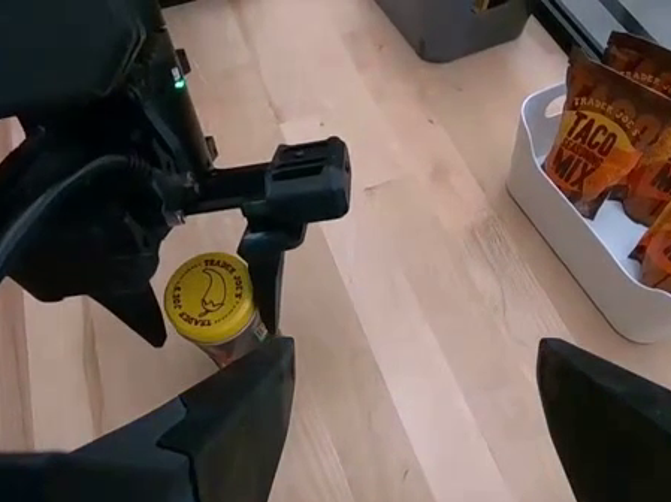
1. Without any mirroring error, which side of the gripper does the carried packet at (617, 114) show up on in the camera image, left or right?
right
2. If the robot turned its wrist camera as little as possible so that the grey bin at (449, 30) ended up dead centre, would it turn left or right?
right
